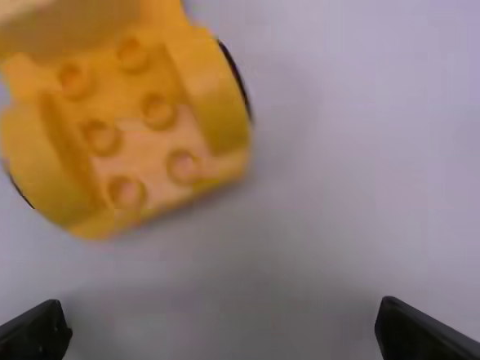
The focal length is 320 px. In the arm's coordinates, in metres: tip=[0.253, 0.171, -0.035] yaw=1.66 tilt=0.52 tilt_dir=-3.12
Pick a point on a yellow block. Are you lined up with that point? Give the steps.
Yellow block: at (125, 124)
Where the gripper would land: (221, 312)
Gap right in the picture ≈ -0.024 m
Gap up in the picture ≈ 0.053 m
Picture right, in the arm's axes = (cos(yaw), sin(yaw)) = (cos(1.66), sin(1.66)) = (-0.089, 0.996)
Picture up, in the arm's axes = (-sin(yaw), cos(yaw)) = (-0.996, -0.089)
Move = gap right × picture right + gap up × picture up = -0.024 × (-0.089, 0.996) + 0.053 × (-0.996, -0.089) = (-0.051, -0.029) m
Target = tip + move = (0.253, 0.171) + (-0.051, -0.029) = (0.202, 0.142) m
Distance to move = √((-0.051)² + (-0.029)²) = 0.059 m
Lined up (within 0.02 m)? 0.059 ≥ 0.02, so no
